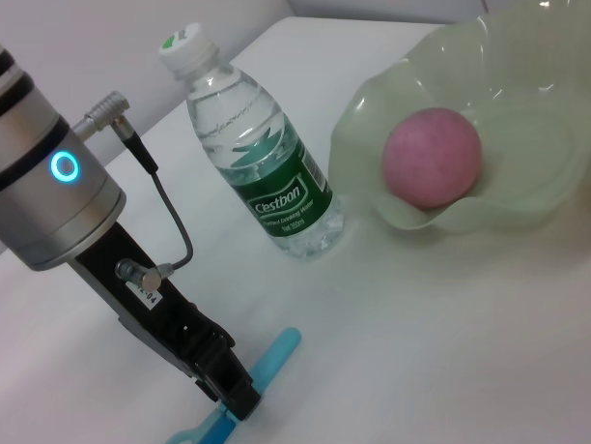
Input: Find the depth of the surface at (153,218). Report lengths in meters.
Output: The depth is 0.608 m.
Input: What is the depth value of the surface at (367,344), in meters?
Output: Close to 0.351 m.
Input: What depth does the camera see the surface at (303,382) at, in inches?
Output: Close to 14.0 in.
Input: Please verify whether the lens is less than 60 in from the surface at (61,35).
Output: yes
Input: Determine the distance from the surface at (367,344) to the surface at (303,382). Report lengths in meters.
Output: That's roughly 0.045 m.
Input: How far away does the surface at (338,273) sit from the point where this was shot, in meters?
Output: The surface at (338,273) sits about 0.407 m away.
